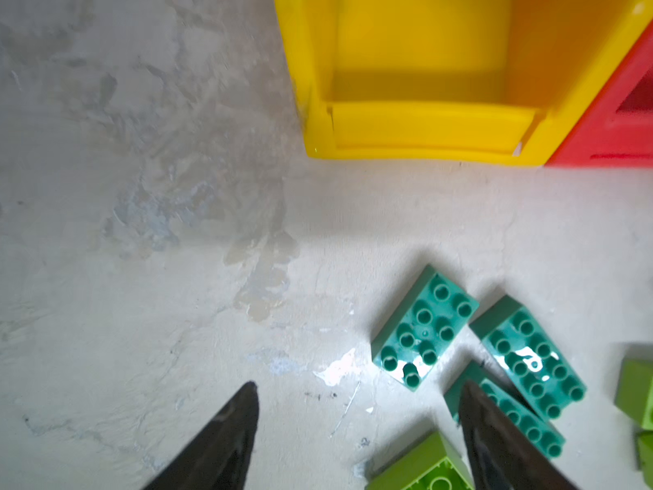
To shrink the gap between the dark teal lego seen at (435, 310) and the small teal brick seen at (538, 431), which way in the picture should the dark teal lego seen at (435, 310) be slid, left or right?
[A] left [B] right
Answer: [B] right
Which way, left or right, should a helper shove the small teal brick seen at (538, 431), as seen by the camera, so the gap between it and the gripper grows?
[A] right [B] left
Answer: [A] right
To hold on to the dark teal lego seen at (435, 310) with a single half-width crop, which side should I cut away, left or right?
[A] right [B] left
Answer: [B] left
